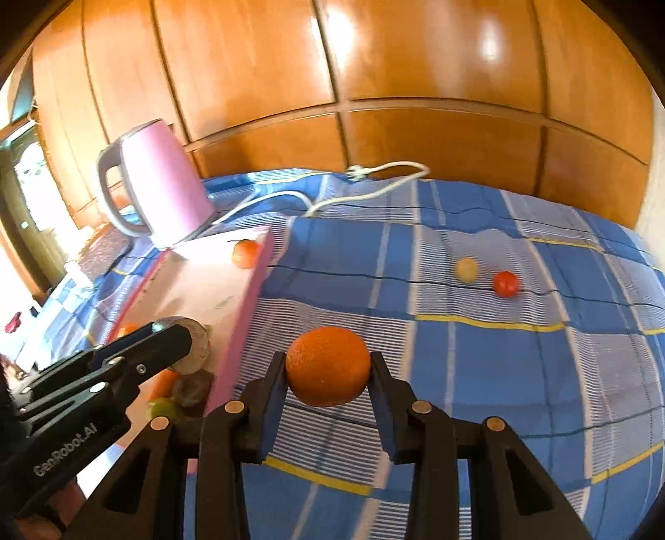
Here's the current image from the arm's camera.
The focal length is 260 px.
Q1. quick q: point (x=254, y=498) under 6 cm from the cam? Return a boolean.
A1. False

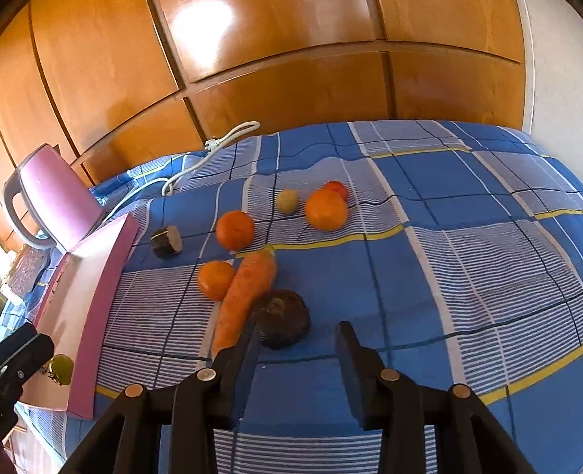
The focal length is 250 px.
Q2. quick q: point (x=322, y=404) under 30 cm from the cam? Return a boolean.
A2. True

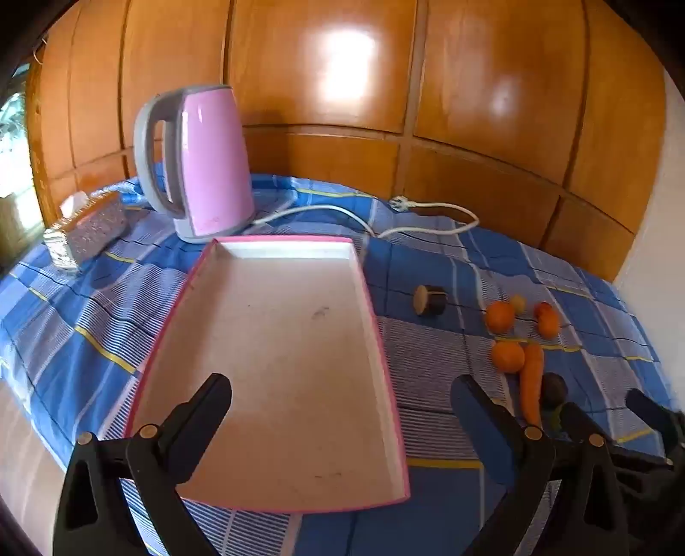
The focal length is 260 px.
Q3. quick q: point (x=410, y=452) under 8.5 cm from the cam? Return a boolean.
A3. False

